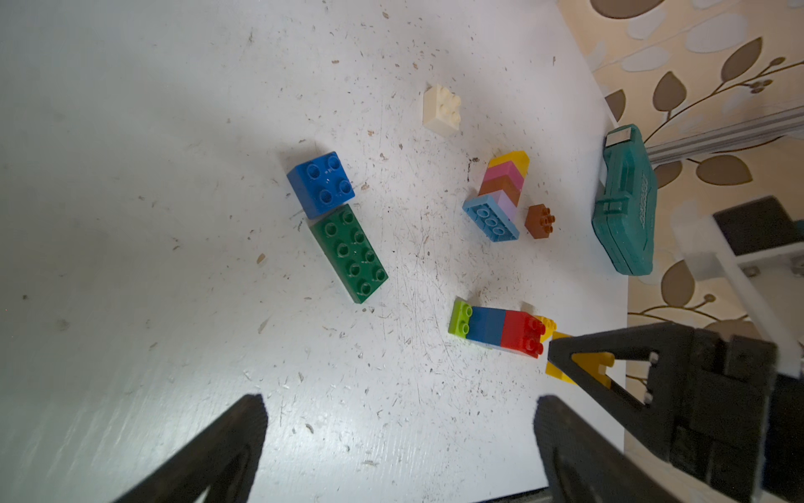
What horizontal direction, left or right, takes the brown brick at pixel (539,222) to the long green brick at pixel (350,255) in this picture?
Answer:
left
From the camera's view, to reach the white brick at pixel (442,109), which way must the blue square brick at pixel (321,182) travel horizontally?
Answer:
right
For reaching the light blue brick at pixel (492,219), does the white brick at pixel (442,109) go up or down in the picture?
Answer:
down
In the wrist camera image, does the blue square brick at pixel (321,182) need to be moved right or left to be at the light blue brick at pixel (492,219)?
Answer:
right
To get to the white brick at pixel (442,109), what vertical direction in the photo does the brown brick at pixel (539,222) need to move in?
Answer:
up
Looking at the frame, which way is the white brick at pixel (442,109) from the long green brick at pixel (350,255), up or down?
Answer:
up
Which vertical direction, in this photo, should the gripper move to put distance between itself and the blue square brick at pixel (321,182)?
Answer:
down
